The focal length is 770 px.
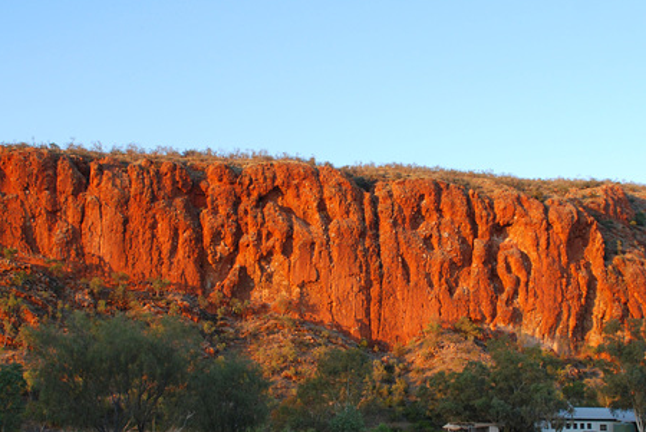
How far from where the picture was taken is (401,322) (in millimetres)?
76515

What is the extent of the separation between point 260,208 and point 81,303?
20.1 m

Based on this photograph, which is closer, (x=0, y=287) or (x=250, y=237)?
(x=0, y=287)

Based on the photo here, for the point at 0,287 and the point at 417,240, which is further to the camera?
the point at 417,240

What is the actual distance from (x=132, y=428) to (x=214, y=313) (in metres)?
42.5

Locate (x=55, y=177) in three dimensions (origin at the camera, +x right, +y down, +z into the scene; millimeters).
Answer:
(-24807, -3502, 74506)

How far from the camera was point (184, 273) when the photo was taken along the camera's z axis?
244 feet

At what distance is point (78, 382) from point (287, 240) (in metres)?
49.4

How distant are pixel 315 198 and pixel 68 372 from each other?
171ft

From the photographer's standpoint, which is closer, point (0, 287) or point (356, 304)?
point (0, 287)

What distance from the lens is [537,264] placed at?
77.8m

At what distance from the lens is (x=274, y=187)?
78635mm

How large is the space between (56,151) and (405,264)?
36077mm

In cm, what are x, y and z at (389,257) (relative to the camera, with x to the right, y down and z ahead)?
(682, 426, 7809)

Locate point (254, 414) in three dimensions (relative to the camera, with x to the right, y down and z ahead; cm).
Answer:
(-254, 744, 2889)

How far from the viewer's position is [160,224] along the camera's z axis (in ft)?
246

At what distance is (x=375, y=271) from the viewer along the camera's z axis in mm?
77498

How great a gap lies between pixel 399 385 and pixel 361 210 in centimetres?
2081

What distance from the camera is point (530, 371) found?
194 feet

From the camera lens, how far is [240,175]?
3096 inches

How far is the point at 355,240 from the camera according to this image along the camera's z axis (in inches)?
3050
